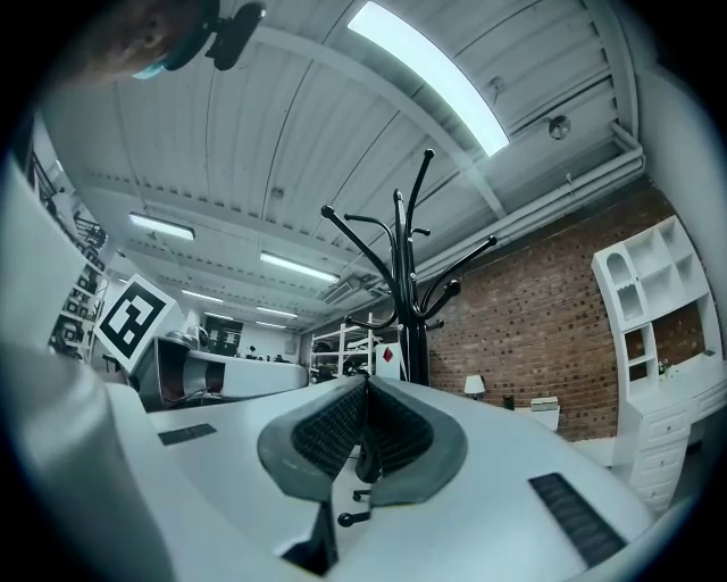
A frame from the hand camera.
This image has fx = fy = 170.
The spot at pixel <500, 317> sits 5.3 feet from the camera.
The image puts the spot at pixel <353, 266> at a depth of 8.8 feet.
The camera is separated from the coat stand at <408, 297> by 1.0 feet.
The nearer to the camera, of the spot at pixel <467, 364> and the spot at pixel <237, 230>, is the spot at pixel <467, 364>.
Measured from the camera, the spot at pixel <243, 154> is 3.8 feet away.
In terms of distance to the camera, between the spot at pixel <412, 156> and the spot at pixel <424, 165> the larger belongs to the spot at pixel <412, 156>.
